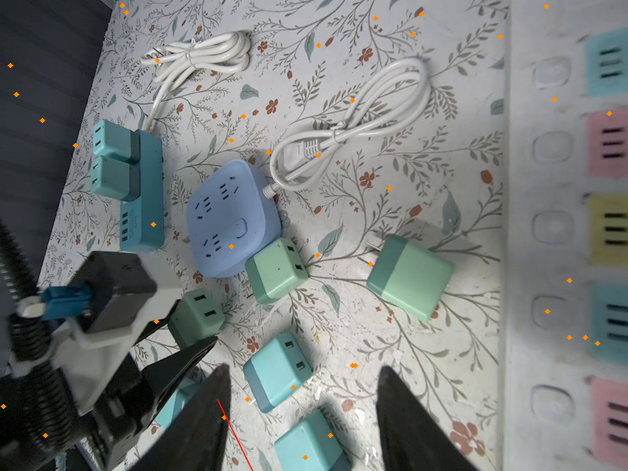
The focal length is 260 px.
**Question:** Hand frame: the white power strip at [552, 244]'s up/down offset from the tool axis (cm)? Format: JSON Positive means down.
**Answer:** {"down_cm": -1.8}

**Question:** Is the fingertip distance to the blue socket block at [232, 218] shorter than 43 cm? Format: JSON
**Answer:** {"value": true}

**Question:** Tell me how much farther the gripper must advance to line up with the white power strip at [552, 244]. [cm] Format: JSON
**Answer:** {"value_cm": 5.9}

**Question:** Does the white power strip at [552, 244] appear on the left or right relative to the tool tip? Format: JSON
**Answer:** {"value": "right"}

